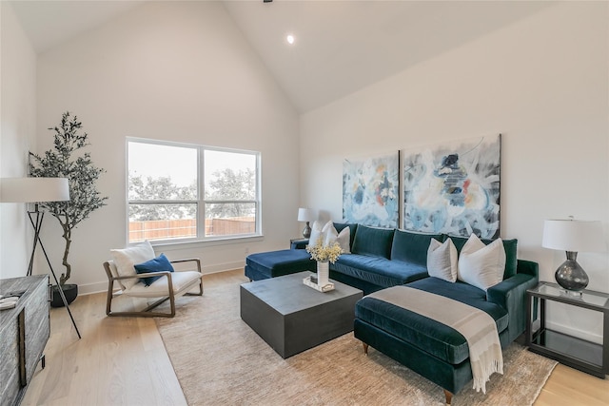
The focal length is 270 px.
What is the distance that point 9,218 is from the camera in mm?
2682

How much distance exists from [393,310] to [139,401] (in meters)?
1.93

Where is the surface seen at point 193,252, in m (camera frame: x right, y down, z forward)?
(-1.94, 0.87, 4.75)

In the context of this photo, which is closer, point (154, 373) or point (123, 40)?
point (154, 373)

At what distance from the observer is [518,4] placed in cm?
275

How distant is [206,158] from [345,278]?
3240mm

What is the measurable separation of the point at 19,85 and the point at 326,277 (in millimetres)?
3921

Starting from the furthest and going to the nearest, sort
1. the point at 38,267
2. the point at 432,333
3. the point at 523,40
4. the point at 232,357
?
the point at 38,267, the point at 523,40, the point at 232,357, the point at 432,333

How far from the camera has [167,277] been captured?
3.13m

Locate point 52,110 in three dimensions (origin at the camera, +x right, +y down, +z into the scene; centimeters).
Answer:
(-337, -124, 363)

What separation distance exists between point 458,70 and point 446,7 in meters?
0.72

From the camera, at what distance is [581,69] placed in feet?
8.28

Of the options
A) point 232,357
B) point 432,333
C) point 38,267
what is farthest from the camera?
point 38,267

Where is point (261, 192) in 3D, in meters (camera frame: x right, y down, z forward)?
(-0.89, -0.21, 5.57)

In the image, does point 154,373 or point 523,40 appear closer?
point 154,373

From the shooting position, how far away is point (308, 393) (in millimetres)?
1923

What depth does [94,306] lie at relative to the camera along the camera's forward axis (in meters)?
3.45

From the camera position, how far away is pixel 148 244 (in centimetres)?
368

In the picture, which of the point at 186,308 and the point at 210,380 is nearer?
the point at 210,380

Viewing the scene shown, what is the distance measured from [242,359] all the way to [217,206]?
326cm

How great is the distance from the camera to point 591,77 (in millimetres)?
2479

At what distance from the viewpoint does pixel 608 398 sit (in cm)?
189

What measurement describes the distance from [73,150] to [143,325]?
2623mm
